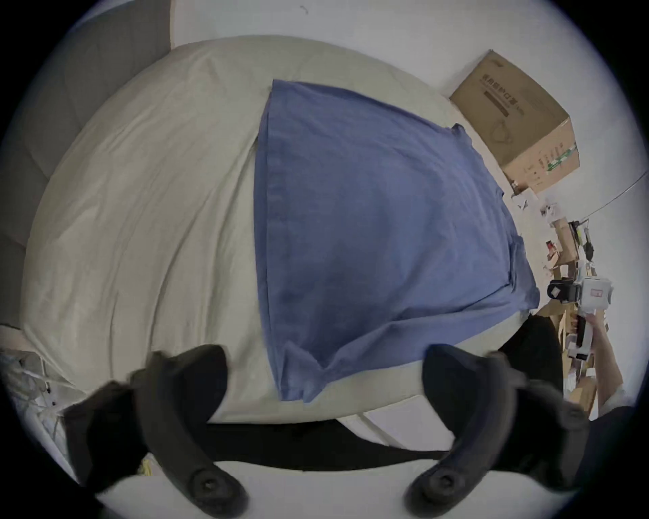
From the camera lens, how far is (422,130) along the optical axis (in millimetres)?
340

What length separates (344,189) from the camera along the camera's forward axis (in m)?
0.214

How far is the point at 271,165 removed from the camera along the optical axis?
19.6 cm

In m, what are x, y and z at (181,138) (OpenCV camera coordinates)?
(-0.190, -0.162, 0.173)

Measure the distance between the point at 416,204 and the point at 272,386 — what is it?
0.915ft

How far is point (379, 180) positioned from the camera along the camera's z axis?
237mm

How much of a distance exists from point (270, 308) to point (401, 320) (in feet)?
0.421

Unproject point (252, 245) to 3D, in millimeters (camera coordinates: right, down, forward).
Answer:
(-66, -14, 167)

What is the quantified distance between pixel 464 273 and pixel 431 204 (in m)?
0.114

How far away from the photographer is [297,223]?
0.602ft

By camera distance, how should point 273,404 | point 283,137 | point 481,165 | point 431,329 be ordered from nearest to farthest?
1. point 273,404
2. point 431,329
3. point 283,137
4. point 481,165

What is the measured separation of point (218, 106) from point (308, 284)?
304 millimetres

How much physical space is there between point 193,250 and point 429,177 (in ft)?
1.169

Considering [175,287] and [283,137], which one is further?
[283,137]

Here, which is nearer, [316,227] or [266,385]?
[266,385]

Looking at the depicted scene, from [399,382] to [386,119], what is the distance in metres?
0.438

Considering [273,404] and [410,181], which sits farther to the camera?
[410,181]

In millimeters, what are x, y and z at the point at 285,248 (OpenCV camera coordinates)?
(-36, -11, 173)

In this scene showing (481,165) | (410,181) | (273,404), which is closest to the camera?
(273,404)

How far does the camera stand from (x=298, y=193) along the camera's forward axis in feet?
0.639

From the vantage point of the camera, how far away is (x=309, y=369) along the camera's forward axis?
0.485ft

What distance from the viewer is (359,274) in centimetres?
18.7

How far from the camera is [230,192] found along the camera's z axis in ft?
0.565
